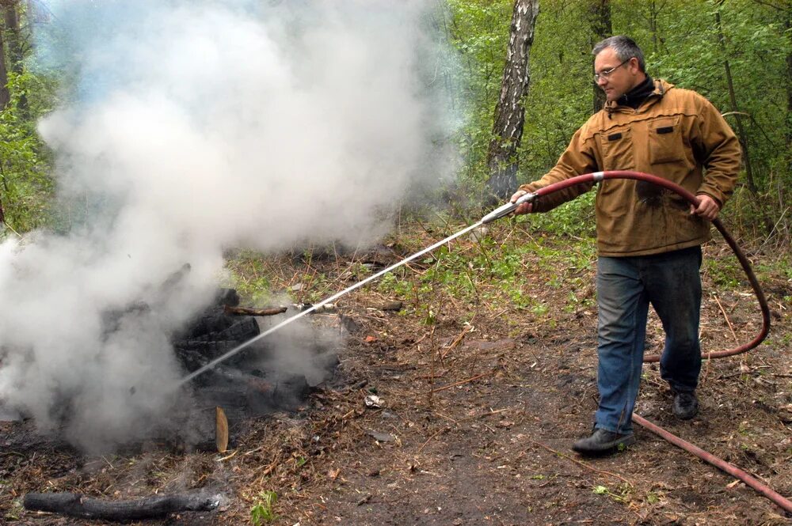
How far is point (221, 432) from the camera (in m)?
3.568
